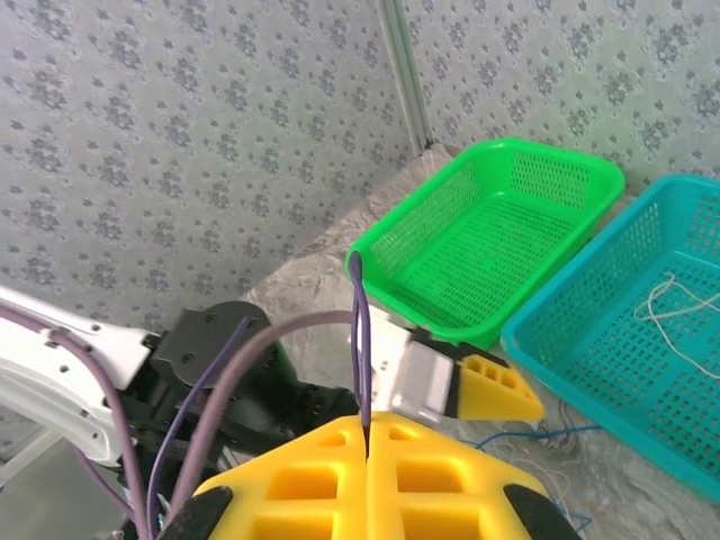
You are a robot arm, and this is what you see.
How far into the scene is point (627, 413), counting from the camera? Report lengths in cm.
It's roughly 47.7 centimetres from the lens.
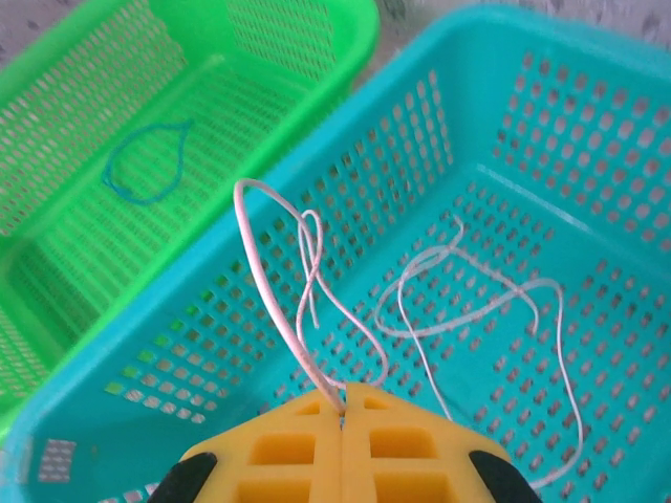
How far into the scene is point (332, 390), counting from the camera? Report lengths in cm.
It's roughly 8.1 centimetres from the lens.
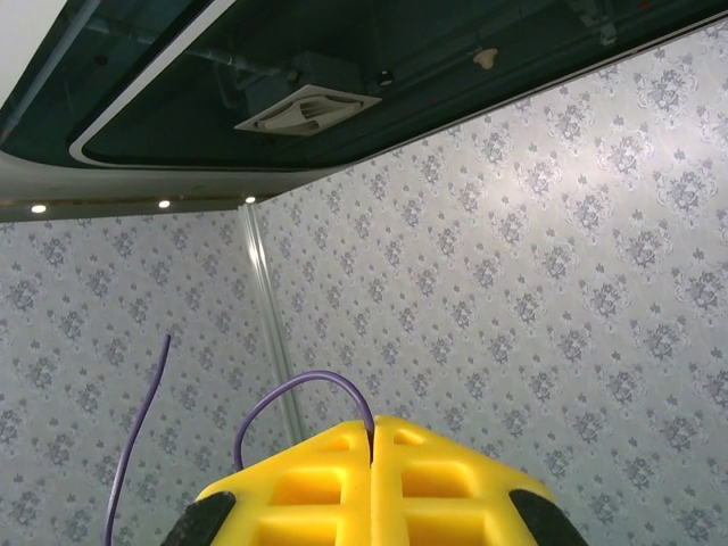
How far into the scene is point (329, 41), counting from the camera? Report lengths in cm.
It's roughly 311.5 centimetres from the lens.
